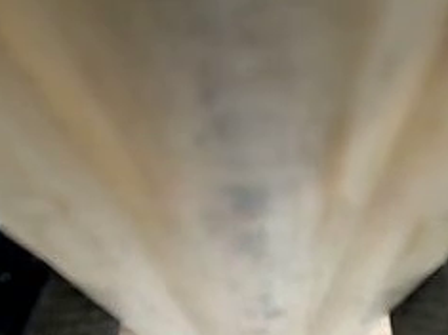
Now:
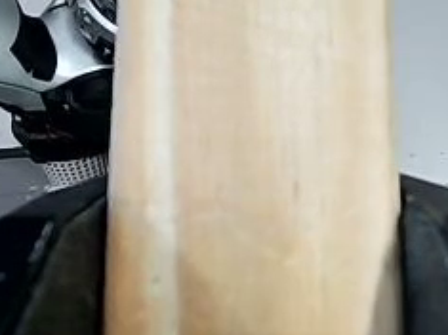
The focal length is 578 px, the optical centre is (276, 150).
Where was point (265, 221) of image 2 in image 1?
moved
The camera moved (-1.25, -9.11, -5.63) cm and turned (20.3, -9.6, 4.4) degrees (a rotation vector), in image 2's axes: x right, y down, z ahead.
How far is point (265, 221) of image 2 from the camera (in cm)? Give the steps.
In image 1: it moved, so can't triangulate
Depth ~ 8.0 cm
